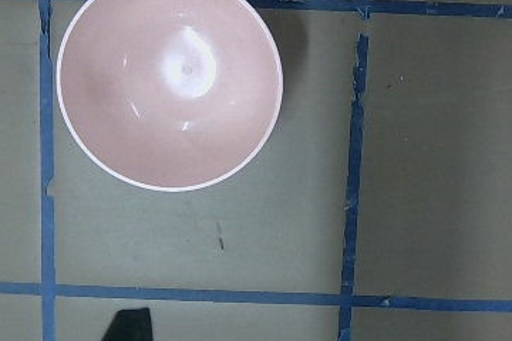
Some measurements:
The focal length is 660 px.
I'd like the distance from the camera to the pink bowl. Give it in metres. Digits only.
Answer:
0.496
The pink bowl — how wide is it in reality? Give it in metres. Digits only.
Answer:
0.150
